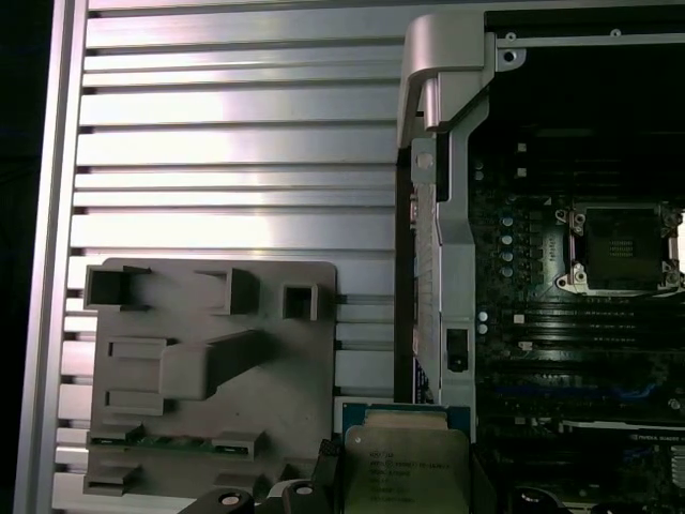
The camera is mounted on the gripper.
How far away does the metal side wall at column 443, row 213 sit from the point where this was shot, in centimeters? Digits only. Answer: 21.7
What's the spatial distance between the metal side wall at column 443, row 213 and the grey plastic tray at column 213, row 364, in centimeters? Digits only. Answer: 15.4
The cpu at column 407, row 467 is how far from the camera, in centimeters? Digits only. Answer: 13.1
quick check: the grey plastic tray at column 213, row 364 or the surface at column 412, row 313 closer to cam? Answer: grey plastic tray at column 213, row 364
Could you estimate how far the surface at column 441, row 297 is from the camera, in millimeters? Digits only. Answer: 199
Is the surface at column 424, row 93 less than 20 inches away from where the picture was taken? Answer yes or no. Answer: Yes.
